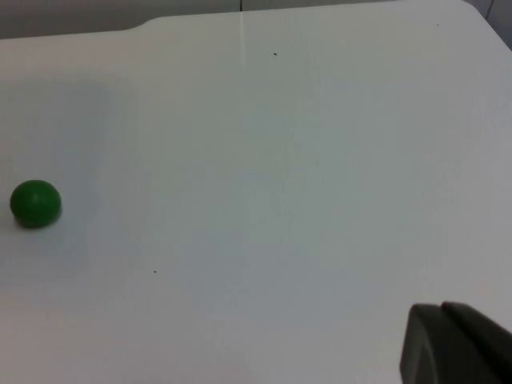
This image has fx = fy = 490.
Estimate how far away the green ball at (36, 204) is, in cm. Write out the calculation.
Real size: about 4.6 cm
Edges: (36, 180), (36, 227)
Apparent size = 227 - 180 = 47 px
Distance = focal length * real size / apparent size = 490 * 4.6 / 47 = 48.0 cm
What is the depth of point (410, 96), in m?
0.620
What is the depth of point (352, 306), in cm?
43.0
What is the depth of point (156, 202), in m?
0.506
